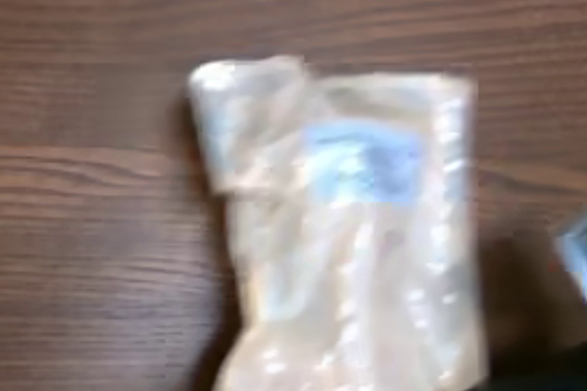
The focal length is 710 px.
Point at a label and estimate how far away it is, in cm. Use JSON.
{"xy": [361, 155], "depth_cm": 32.5}
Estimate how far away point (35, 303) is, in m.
0.318
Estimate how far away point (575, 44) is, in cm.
38.8
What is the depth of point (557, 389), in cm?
28.4
